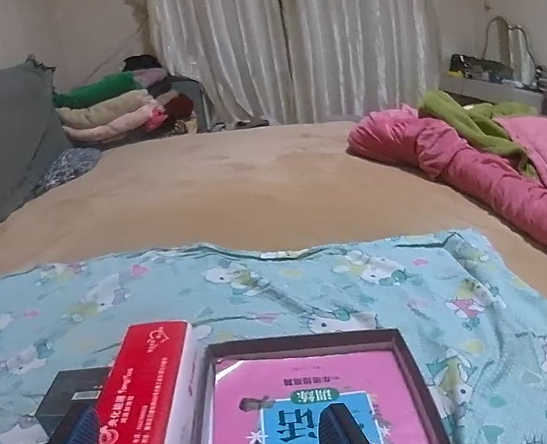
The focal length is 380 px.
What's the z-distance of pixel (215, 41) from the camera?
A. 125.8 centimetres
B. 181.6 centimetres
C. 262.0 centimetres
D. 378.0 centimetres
C.
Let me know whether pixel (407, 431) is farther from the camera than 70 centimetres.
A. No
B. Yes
A.
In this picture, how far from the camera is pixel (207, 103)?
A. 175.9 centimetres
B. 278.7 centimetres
B.
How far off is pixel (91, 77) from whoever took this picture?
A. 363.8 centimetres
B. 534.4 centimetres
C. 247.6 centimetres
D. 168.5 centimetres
C.
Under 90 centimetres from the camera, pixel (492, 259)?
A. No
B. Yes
B.
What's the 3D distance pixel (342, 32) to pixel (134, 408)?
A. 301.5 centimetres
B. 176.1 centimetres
A.
